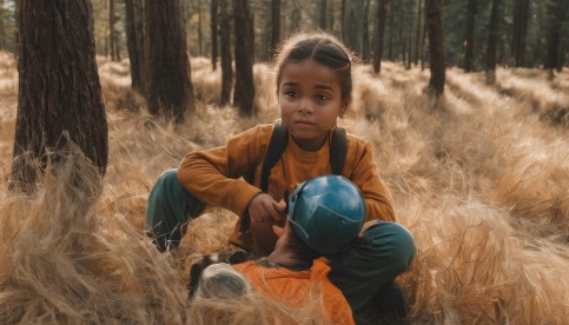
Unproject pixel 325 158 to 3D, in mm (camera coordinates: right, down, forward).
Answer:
(189, -19, 2243)

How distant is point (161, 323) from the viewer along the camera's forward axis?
1.74 m

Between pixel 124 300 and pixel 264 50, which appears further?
pixel 264 50

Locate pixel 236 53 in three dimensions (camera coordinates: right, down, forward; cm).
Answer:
(-79, -178, 788)

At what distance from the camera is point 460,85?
12.9 m

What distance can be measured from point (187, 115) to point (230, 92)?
10.8 feet

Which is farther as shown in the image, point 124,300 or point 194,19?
point 194,19

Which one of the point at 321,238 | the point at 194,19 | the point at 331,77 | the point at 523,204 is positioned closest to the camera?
the point at 321,238

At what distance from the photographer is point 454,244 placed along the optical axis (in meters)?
2.31

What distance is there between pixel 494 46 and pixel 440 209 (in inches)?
585

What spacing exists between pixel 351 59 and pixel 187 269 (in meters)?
1.24

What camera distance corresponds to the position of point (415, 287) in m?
2.20

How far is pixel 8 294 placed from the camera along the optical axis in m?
1.62

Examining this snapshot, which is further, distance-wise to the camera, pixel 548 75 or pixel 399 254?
pixel 548 75

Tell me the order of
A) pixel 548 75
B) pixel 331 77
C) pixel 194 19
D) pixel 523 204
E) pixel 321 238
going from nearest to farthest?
pixel 321 238 → pixel 331 77 → pixel 523 204 → pixel 548 75 → pixel 194 19

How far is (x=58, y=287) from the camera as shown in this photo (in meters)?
1.72

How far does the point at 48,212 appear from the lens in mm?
2010

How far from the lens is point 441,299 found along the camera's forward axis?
6.71 ft

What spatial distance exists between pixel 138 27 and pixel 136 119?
6575mm

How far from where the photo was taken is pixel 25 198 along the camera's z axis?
7.36 feet

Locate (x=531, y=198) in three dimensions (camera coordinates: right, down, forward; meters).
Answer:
(1.82, 0.26, 3.67)

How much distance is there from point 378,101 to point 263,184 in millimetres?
6876

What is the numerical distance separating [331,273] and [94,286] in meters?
0.92
